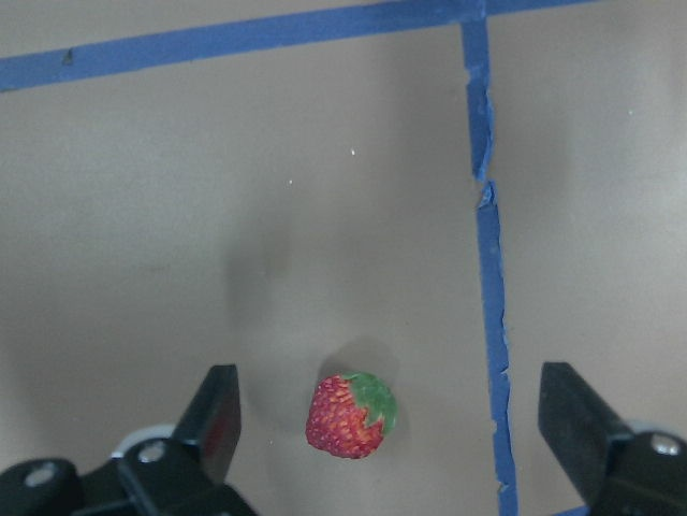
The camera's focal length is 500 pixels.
How deep is the dark-red strawberry relative to the fingertips, in the gripper's pointing direction? A rough figure will do.
=> 2cm.
Compared with the jaws, is the dark-red strawberry on the left or the right?
=> Left.
Would the jaws have to travel up or down in the wrist-cam image to be aimed directly at the dark-red strawberry?
=> Down.
